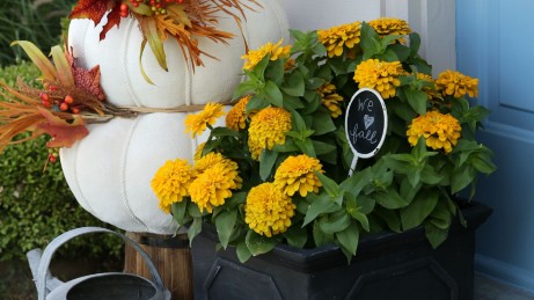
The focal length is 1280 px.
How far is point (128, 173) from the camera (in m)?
3.100
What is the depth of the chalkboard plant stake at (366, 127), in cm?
284.6
